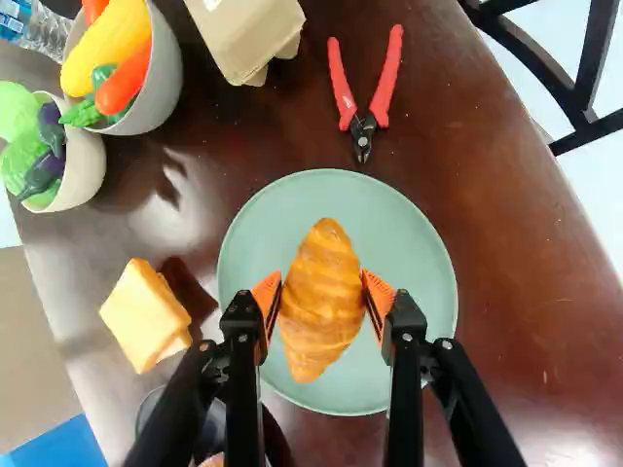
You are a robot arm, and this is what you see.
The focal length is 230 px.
In the actual world, the croissant seen at <322, 336> is how far from the round green plate seen at <419, 254>? Answer: 4.6 inches.
How far is the brown box seen at <248, 33> away from the surface at <404, 279>? Answer: 10.3 inches.
Please compare the surface at <194, 189> and the surface at <437, 309> and say which is nearer to the camera. Answer: The surface at <437, 309>.
Which one is farther, camera-wise: the brown box seen at <248, 33> or the croissant seen at <322, 336>? Answer: The brown box.
Work out how far the round green plate seen at <419, 254> is from the camera's viewpoint. Answer: 8.4 inches.
